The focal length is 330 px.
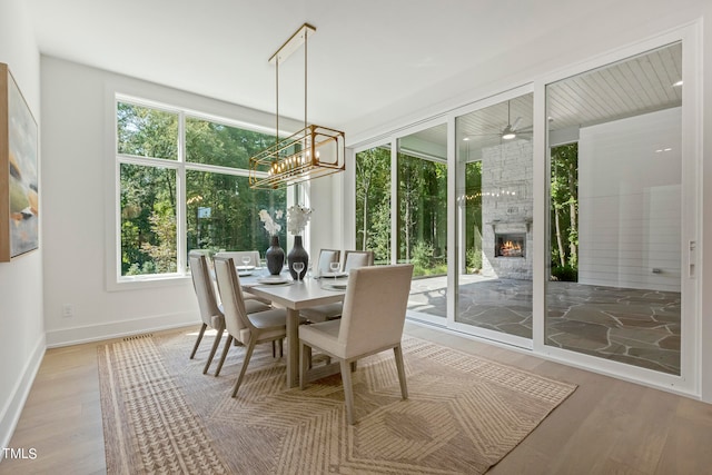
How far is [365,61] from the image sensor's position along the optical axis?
337cm

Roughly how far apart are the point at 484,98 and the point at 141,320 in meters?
4.50

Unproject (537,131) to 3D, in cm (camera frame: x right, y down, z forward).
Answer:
(165, -96, 295)

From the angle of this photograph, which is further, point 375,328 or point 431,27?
point 431,27

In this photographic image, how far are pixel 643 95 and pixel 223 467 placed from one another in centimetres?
370

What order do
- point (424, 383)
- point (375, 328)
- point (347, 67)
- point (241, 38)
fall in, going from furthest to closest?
point (347, 67) > point (241, 38) > point (424, 383) > point (375, 328)

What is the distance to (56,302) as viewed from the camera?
10.7 feet

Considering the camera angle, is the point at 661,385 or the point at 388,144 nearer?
the point at 661,385

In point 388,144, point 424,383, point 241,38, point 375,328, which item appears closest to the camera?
point 375,328

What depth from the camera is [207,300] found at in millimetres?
2676

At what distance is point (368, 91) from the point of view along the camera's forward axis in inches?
161

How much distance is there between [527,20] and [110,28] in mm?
3530

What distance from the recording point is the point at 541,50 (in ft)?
9.59

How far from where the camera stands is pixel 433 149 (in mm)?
4066

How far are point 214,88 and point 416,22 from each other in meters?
2.55

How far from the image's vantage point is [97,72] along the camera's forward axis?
3.48 metres

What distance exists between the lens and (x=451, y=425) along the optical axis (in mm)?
1904

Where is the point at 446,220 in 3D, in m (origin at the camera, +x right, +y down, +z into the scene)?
(1.07, -0.20, 3.85)

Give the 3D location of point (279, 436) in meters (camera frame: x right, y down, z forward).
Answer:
(-0.42, 1.10, 1.80)

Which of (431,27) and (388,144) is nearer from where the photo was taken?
(431,27)

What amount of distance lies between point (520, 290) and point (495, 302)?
13.3 inches

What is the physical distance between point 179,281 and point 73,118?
203 cm

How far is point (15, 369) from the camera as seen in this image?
6.73ft
